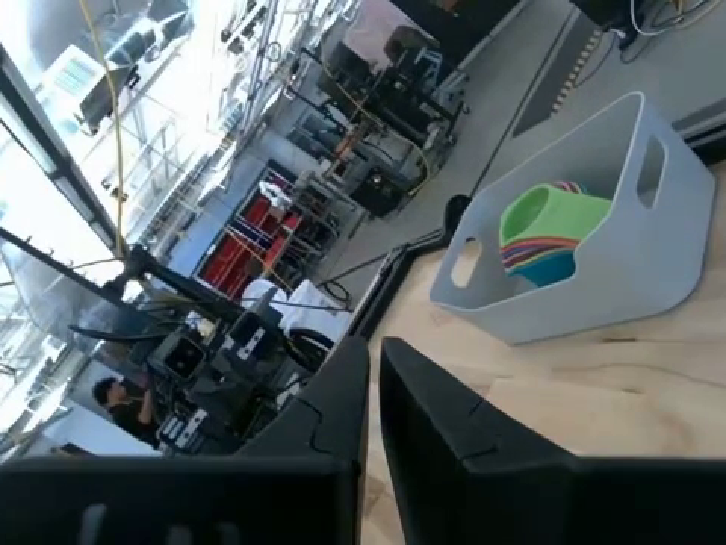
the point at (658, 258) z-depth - 0.31 m
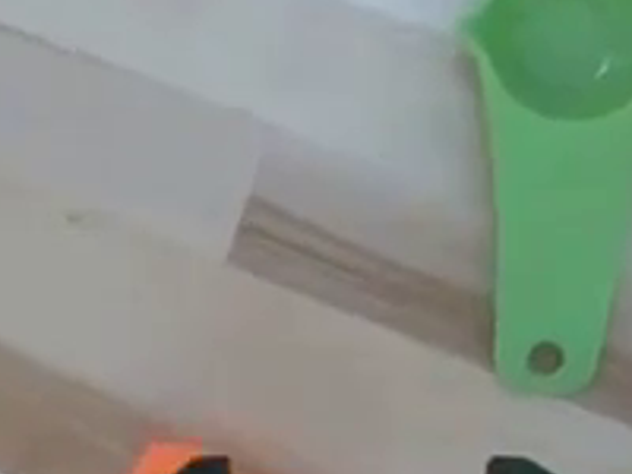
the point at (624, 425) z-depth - 0.31 m
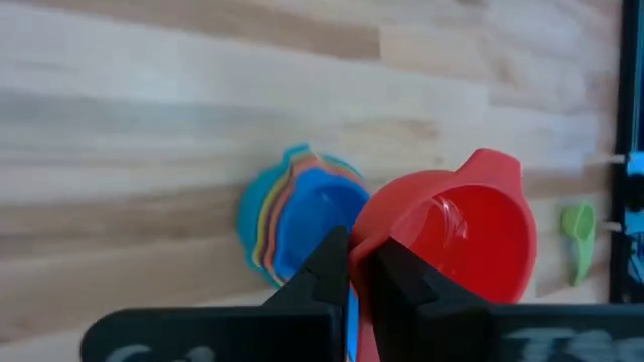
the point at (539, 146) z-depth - 0.41 m
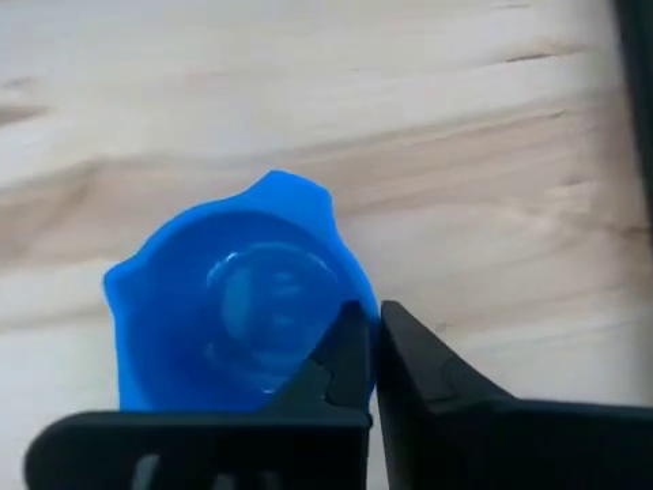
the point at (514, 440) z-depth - 0.04 m
